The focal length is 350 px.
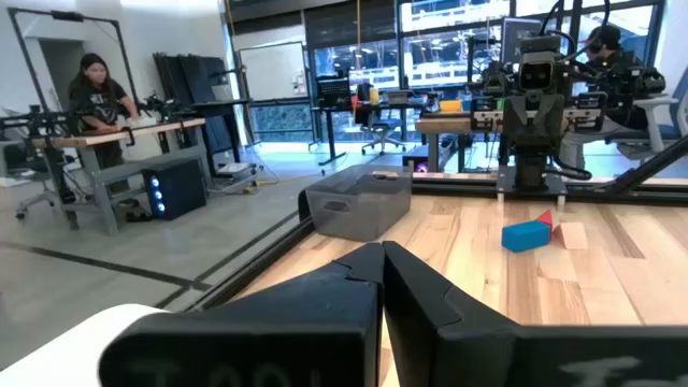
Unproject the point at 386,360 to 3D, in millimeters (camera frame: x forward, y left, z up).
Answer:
(330, -37, -155)

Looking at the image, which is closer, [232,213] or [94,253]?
[94,253]

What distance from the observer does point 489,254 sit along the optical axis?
50.7 centimetres

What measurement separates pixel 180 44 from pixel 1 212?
2.774m

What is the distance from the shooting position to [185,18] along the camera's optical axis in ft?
14.570

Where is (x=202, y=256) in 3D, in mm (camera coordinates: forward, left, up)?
(2534, 1057, -431)

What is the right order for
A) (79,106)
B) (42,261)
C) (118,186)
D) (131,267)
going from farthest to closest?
1. (118,186)
2. (79,106)
3. (42,261)
4. (131,267)

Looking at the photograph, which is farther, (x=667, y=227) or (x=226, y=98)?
(x=226, y=98)

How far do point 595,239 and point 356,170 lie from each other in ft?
1.501

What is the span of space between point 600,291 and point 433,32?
4620 mm

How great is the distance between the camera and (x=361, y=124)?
4734mm

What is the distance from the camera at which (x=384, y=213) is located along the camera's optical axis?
584 millimetres

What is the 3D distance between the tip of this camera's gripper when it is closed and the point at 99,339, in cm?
29.2

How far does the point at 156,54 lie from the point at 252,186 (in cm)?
191.0

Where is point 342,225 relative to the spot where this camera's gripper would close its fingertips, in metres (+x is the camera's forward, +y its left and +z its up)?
(0.481, 0.019, -0.028)

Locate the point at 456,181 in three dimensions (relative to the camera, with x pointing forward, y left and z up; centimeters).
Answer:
(79.7, -24.9, 3.7)

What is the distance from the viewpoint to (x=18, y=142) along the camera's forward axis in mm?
3443

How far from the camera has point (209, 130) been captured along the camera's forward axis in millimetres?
4411

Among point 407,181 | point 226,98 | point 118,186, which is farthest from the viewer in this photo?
point 226,98

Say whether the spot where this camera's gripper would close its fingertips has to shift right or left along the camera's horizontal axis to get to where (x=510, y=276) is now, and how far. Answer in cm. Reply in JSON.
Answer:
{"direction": "right", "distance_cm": 20.0}

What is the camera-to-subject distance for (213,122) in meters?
4.468

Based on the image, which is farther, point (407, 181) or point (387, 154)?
point (387, 154)

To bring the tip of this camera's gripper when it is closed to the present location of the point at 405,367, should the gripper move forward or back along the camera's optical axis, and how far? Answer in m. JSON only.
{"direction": "back", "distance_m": 0.030}

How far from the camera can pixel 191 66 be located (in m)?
4.297

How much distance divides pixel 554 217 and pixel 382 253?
0.621 metres

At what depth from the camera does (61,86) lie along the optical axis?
3307 mm

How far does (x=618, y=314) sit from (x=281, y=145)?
5319 millimetres
